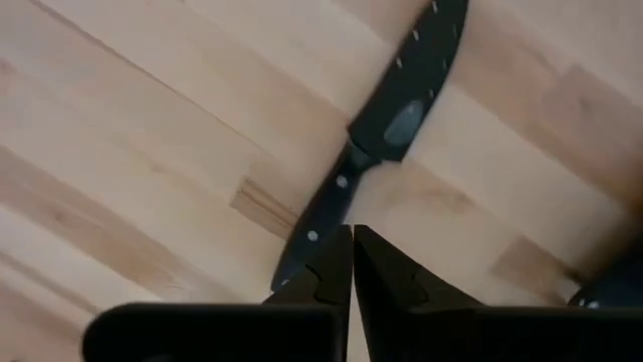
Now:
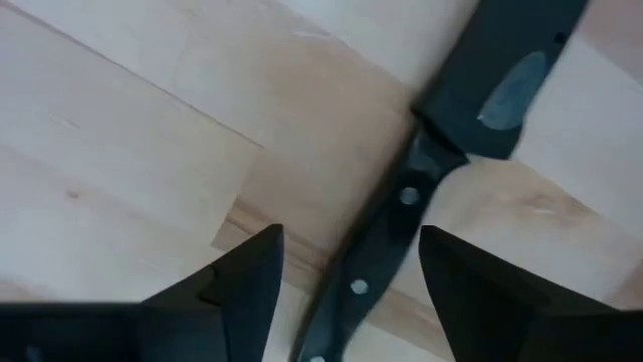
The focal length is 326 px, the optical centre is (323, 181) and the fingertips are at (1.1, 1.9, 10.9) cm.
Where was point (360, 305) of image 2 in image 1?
[312, 248]
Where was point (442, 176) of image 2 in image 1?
[362, 170]
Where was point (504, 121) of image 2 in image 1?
[399, 139]
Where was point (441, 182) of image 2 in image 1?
[363, 174]
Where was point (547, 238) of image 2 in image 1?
[445, 219]
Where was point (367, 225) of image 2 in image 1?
[318, 198]
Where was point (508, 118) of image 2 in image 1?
[402, 137]
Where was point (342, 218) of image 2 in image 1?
[307, 194]
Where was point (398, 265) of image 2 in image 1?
[335, 223]
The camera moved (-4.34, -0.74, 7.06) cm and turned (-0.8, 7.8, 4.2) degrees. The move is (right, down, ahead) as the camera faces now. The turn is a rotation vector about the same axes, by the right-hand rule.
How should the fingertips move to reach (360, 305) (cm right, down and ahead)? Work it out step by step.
Same point in image 1: (312, 248)
Lens distortion: small
With the camera's turn undone = (312, 248) rotated by (0.8, -7.8, -4.2) degrees = (272, 246)
Shift in x = 272 − 360 = -88 px
Pixels from centre = 272 − 323 = -51 px
Depth = (focal length × move right − pixels from centre × move ahead) / shift = (326 × (-4.34) − (-51) × 7.06) / (-88) = (-1414.84 − (-360.06)) / (-88) = -1054.78 / (-88) = 12.0 cm
Right of the camera = (x − centre x) × depth / focal length = (360 − 323) × 12.0 / 326 = 1.4 cm
Down from the camera = (y − centre y) × depth / focal length = (305 − 181) × 12.0 / 326 = 4.6 cm
Offset = (right, down, depth) − fingertips = (1.4, 4.6, 12.0) − (1.1, 1.9, 10.9) = (0.3, 2.7, 1.1) cm
If I closed now, would that point be between the fingertips? no
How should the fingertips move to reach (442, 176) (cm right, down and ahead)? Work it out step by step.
Same point in image 1: (362, 170)
Lens distortion: small
With the camera's turn undone = (362, 170) rotated by (0.8, -7.8, -4.2) degrees = (316, 164)
Shift in x = 316 − 442 = -126 px
Pixels from centre = 316 − 323 = -7 px
Depth = (focal length × move right − pixels from centre × move ahead) / shift = (326 × (-4.34) − (-7) × 7.06) / (-126) = (-1414.84 − (-49.42)) / (-126) = -1365.42 / (-126) = 10.8 cm
Right of the camera = (x − centre x) × depth / focal length = (442 − 323) × 10.8 / 326 = 3.9 cm
Down from the camera = (y − centre y) × depth / focal length = (176 − 181) × 10.8 / 326 = -0.2 cm
Offset = (right, down, depth) − fingertips = (3.9, -0.2, 10.8) − (1.1, 1.9, 10.9) = (2.8, -2.1, -0.1) cm
If I closed now, would that point be between the fingertips? no
